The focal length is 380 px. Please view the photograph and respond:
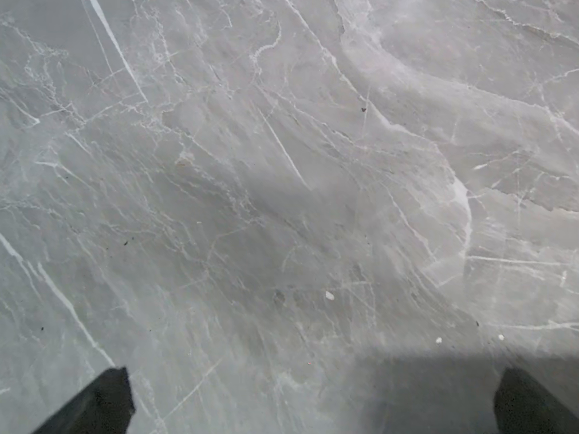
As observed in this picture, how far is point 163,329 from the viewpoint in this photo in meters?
0.232

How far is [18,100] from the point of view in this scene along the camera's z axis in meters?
0.271

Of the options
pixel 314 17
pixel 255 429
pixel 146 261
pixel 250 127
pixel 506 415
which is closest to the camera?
pixel 506 415

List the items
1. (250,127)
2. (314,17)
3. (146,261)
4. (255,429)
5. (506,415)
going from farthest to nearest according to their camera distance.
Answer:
(314,17)
(250,127)
(146,261)
(255,429)
(506,415)

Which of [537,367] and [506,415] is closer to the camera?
[506,415]

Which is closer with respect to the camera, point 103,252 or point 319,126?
point 103,252

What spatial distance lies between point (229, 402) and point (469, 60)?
0.934 feet

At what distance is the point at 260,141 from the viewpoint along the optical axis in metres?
0.266

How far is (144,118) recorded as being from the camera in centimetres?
27.0

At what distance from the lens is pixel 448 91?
282mm

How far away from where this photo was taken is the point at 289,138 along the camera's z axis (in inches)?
10.52

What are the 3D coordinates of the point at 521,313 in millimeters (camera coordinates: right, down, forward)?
(146, 56, 238)

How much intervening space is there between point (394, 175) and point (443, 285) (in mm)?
75

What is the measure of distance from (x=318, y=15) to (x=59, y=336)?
0.885ft

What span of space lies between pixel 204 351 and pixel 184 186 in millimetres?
94

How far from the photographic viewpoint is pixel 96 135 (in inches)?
10.43

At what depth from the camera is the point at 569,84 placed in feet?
0.942

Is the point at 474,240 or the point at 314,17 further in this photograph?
the point at 314,17

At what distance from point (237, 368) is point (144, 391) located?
4.9 centimetres

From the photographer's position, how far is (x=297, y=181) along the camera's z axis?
10.18 inches

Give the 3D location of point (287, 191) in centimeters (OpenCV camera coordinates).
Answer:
(0.0, -1.7, 25.6)

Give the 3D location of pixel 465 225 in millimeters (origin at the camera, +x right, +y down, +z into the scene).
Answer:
(119, 5, 252)

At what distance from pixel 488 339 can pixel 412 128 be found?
140 mm
